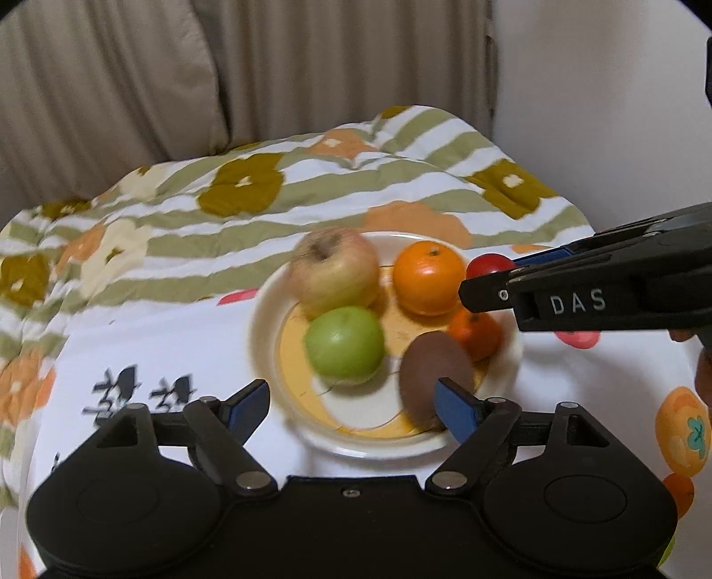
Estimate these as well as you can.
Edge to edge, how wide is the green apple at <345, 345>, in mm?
The green apple at <345, 345> has a width of 51 millimeters.

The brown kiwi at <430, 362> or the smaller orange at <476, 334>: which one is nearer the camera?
Between the brown kiwi at <430, 362> and the smaller orange at <476, 334>, the one that comes first in depth is the brown kiwi.

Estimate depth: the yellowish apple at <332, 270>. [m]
The z-distance from the camera to the yellowish apple at <332, 270> is 0.225 meters.

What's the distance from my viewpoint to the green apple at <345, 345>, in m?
The camera is separated from the green apple at <345, 345> by 0.200 meters.

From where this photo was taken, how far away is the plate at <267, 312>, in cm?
From where the picture was taken, the plate at <267, 312> is about 25.5 centimeters away.

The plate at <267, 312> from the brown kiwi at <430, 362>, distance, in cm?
A string stretched from the plate at <267, 312> to the brown kiwi at <430, 362> would measure 13.6 centimeters.

